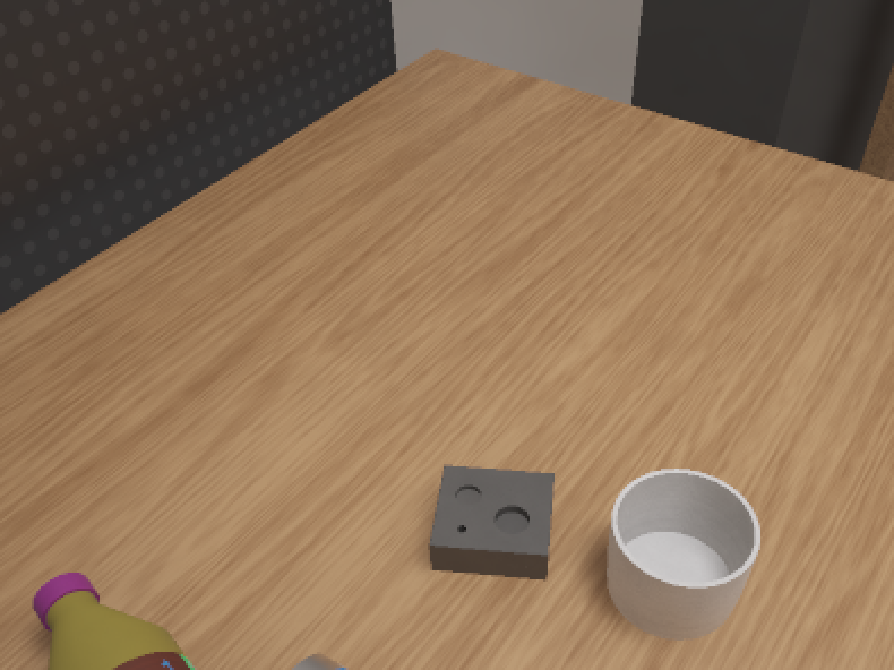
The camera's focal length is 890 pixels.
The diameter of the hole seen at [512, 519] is 21 millimeters.
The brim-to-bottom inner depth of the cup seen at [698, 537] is 53 millimeters.
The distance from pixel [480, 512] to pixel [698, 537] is 131 millimeters.
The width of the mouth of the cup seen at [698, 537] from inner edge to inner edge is 73 millimeters.
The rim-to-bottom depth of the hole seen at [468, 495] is 4 millimeters.
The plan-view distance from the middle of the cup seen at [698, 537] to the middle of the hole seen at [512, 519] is 96 millimeters.
